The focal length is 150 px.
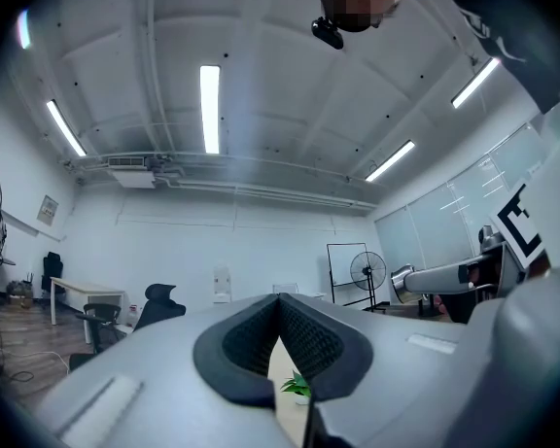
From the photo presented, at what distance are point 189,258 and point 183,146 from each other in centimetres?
220.4

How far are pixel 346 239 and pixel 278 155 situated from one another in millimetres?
2696

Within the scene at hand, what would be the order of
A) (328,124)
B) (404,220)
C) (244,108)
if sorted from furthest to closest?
(404,220)
(328,124)
(244,108)

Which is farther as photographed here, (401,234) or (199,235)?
(401,234)

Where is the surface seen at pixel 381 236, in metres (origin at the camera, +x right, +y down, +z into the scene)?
(2.793, 0.357, 3.568)

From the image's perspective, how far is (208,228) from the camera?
2620 millimetres

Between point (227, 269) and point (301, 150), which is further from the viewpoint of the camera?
point (301, 150)

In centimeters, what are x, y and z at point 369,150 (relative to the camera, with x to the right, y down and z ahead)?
(203.0, -165.9, 279.0)

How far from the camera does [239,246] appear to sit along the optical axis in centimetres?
269.2

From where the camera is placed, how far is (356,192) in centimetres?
404.5

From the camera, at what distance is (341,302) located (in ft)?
9.26

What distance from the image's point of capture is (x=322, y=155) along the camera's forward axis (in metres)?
3.26

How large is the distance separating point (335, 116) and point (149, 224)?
13.528 feet

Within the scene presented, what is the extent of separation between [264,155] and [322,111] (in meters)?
1.52

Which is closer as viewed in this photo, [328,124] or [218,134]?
[218,134]

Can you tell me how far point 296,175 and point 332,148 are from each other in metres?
1.09

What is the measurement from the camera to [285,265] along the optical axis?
2843mm

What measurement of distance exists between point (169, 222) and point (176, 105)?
2055 millimetres

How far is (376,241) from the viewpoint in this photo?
364.8 centimetres

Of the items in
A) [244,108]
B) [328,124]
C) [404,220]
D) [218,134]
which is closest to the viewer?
[218,134]

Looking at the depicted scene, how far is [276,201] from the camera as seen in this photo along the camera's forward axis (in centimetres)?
334.6

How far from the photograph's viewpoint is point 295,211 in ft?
11.19

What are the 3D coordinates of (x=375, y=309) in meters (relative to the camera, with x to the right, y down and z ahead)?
(2.227, 2.002, 2.790)
